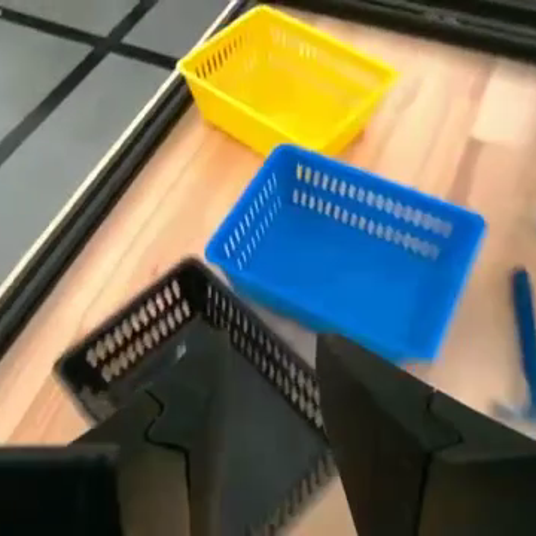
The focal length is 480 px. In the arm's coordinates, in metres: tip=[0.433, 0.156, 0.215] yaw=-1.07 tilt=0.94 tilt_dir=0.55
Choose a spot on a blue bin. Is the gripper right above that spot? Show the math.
Blue bin: pixel (338, 246)
Where the gripper would land: (276, 502)
Offset right in the image ≈ 0.057 m
Offset up in the image ≈ 0.177 m
Image right, in the arm's axes = (cos(yaw), sin(yaw)) = (cos(-1.07), sin(-1.07)) = (0.480, -0.877)
Image up, in the arm's axes = (-sin(yaw), cos(yaw)) = (0.877, 0.480)
Move = offset right × image right + offset up × image up = 0.057 × (0.480, -0.877) + 0.177 × (0.877, 0.480) = (0.183, 0.035) m
Target = tip + move = (0.433, 0.156) + (0.183, 0.035) = (0.616, 0.191) m
Distance to move = √(0.183² + 0.035²) = 0.186 m
Lined up (within 0.02 m)? 0.186 ≥ 0.02, so no
